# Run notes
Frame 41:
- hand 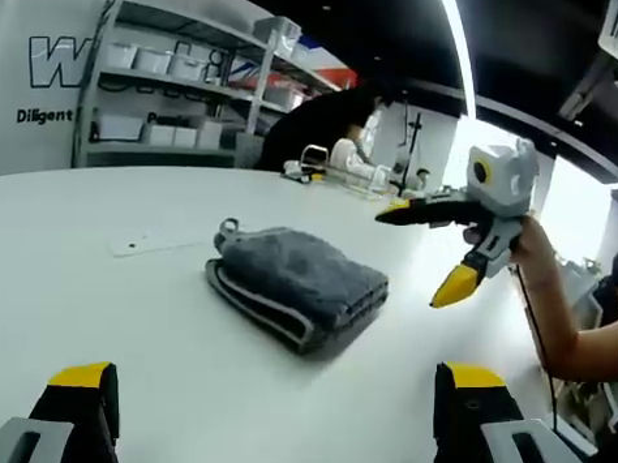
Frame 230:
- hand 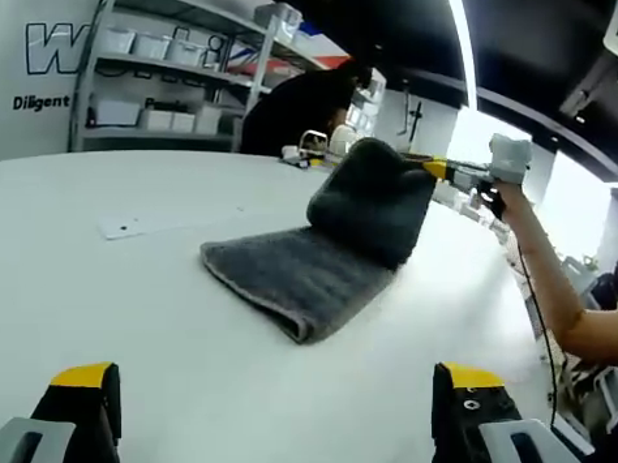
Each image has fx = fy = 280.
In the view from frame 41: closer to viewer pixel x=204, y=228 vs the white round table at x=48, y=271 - The white round table at x=48, y=271.
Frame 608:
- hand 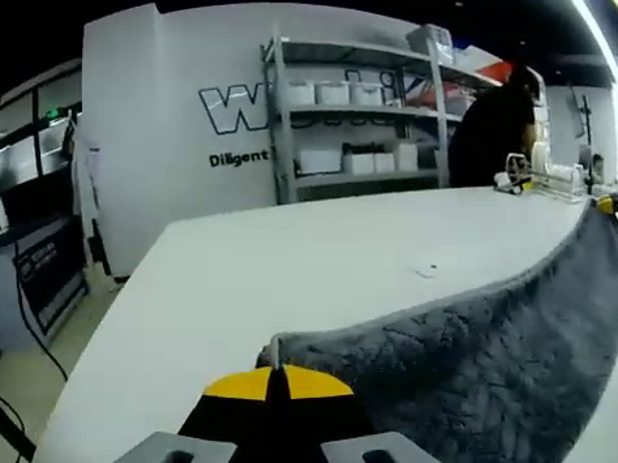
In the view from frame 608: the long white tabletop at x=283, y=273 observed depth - 41.5 cm.
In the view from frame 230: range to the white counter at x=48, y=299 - 15.8 cm.
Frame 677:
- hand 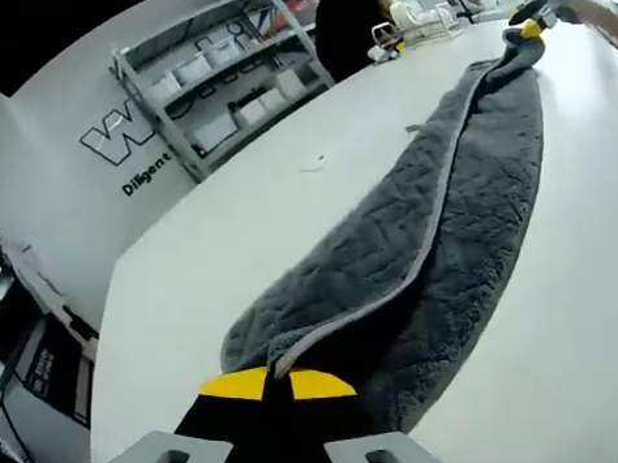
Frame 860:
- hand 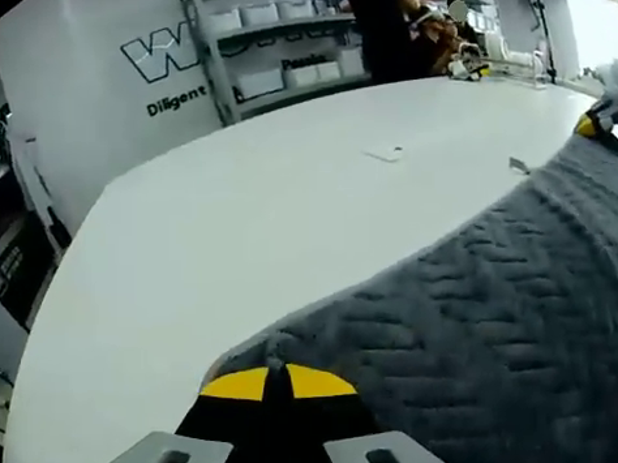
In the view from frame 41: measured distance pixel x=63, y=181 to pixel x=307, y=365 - 68.9 cm.
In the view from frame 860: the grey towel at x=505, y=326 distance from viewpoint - 11.1 cm.
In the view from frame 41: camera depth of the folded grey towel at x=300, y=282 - 25.8 cm.
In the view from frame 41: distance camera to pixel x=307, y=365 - 22.6 cm.
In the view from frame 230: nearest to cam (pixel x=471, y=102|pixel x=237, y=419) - Pixel x=237, y=419.
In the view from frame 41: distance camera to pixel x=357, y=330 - 29.8 cm.
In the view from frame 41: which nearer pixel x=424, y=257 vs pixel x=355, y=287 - Pixel x=355, y=287.
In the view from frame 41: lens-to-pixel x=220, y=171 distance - 101.0 cm.
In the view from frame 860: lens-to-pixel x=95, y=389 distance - 12.1 cm.
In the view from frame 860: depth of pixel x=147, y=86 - 178.3 cm.
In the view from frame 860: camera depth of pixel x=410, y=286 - 14.8 cm.
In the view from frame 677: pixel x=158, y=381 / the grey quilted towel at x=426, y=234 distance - 26.8 cm.
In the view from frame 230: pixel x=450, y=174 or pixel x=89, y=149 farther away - Pixel x=89, y=149.
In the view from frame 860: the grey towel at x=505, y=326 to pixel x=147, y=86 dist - 251.8 cm.
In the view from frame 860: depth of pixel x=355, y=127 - 45.1 cm.
